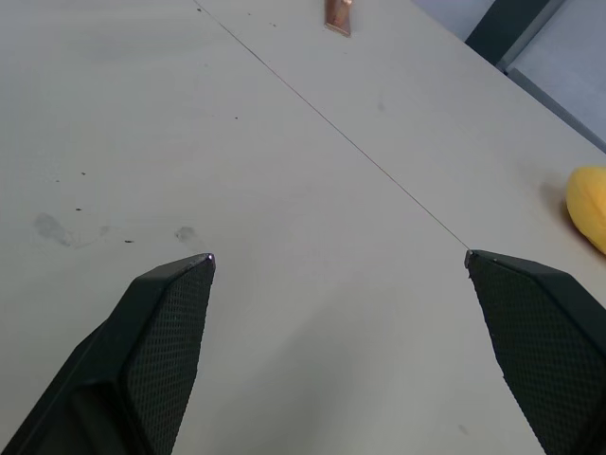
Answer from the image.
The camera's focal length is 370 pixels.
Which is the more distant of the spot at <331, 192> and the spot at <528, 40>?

spot at <528, 40>

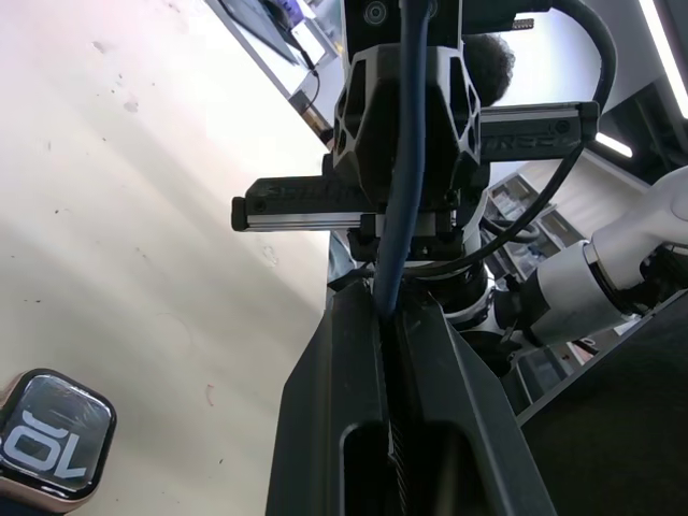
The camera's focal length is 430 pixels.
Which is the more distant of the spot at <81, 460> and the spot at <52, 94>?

spot at <52, 94>

